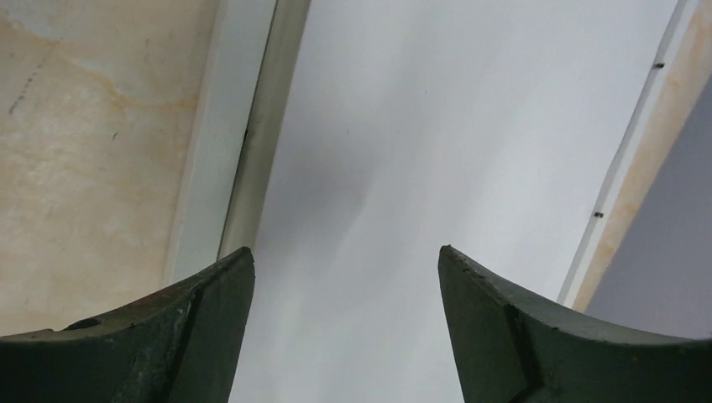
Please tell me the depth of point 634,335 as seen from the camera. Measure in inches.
2.6 in.
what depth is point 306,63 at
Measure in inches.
6.8 in.
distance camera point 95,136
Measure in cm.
14.9 cm.
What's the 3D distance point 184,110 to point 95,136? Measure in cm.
3.7 cm.
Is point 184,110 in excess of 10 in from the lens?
No.
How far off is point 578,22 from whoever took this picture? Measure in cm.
25.2 cm.
